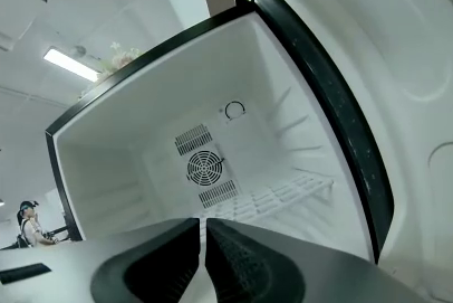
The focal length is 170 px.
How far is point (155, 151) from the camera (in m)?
0.41
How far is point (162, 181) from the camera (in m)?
0.40
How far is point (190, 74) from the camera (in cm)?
27.0
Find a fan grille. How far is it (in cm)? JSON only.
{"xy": [205, 164], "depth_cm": 38.6}
